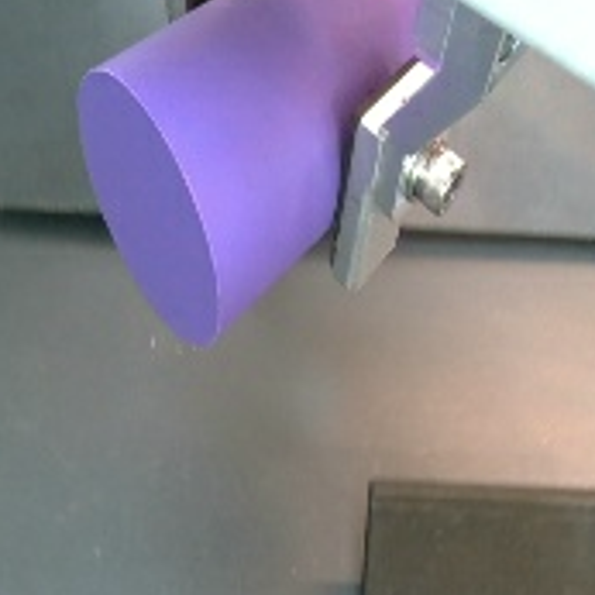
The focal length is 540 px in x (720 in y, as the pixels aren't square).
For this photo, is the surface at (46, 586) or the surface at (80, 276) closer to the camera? surface at (46, 586)
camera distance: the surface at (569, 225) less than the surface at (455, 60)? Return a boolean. False
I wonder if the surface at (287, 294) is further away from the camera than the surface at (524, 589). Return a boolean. True
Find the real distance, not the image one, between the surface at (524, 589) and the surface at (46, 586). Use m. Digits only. 0.179
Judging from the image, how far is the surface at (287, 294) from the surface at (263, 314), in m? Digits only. 0.016
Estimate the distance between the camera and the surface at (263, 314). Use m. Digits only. 0.270
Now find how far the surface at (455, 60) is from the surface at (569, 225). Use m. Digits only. 0.229
